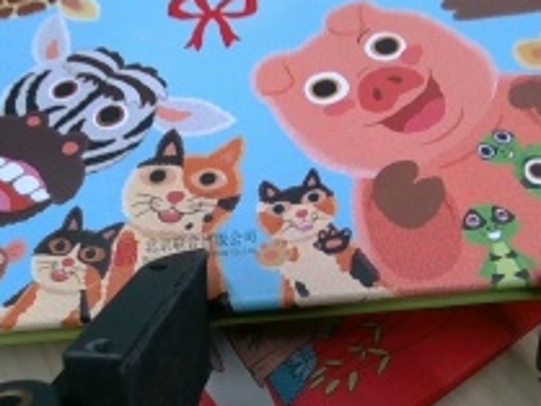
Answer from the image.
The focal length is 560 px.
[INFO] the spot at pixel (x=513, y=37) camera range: 5.2 in
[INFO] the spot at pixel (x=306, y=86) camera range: 5.0 in
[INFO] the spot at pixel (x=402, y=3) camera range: 5.7 in
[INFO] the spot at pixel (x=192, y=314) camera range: 3.3 in
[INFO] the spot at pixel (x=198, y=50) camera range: 5.5 in
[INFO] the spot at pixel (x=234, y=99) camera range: 5.0 in
